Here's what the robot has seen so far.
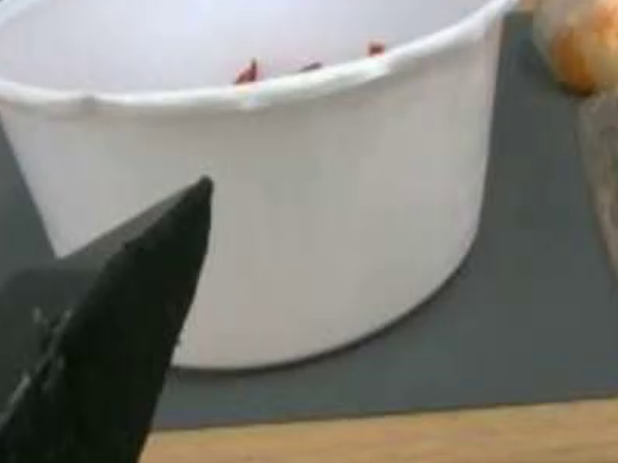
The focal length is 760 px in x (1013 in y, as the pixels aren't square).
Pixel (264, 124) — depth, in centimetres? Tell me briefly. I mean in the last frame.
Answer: Looks like 26.6 centimeters.
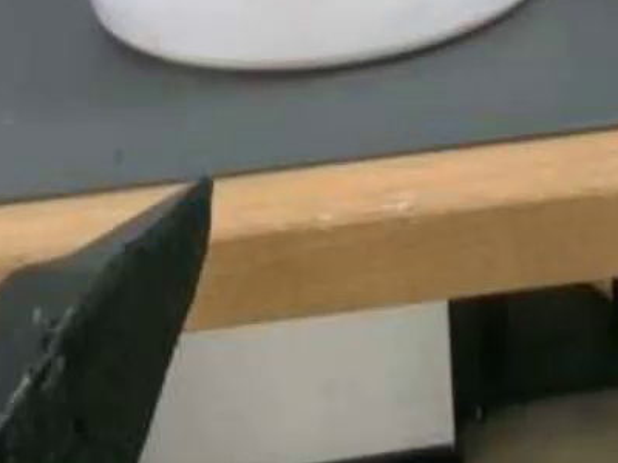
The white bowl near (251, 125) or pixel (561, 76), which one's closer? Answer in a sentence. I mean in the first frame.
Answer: The white bowl near (251, 125) is closer to the camera.
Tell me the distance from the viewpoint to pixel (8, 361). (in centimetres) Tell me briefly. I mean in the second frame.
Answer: Around 8.7 centimeters.
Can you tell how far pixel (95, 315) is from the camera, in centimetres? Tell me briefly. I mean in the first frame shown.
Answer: About 9.2 centimeters.
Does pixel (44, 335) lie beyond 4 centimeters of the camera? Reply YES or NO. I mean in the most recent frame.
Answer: YES
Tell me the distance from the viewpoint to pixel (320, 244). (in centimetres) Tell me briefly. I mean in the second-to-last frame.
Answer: Approximately 28.7 centimeters.
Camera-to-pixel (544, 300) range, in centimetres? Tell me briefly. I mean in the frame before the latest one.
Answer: About 30.5 centimeters from the camera.
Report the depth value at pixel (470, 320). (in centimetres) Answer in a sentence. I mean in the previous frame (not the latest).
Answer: Pixel (470, 320) sits about 30.5 centimeters away.
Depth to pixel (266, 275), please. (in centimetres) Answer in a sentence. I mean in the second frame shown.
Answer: The camera is 20.3 centimeters from pixel (266, 275).
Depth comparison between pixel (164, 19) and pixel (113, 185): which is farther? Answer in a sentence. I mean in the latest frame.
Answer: Pixel (164, 19) is farther.
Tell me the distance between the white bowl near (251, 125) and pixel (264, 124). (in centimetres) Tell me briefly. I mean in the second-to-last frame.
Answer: Around 0.5 centimeters, point to point.
